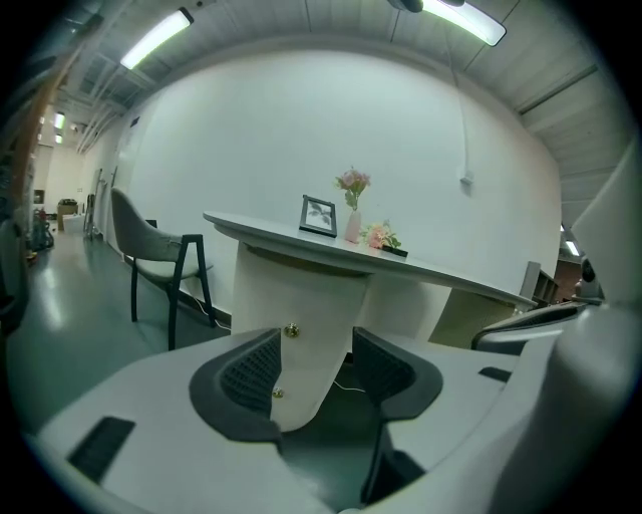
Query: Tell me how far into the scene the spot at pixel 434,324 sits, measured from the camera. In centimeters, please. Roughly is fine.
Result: 80 cm.
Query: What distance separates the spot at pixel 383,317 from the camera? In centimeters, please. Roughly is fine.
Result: 83 cm.
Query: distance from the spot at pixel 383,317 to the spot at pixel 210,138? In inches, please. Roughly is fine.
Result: 68 in.
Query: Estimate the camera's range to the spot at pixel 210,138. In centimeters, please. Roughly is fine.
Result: 81 cm.
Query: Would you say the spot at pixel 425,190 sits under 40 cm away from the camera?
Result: No.
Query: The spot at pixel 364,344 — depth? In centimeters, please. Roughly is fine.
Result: 9 cm.
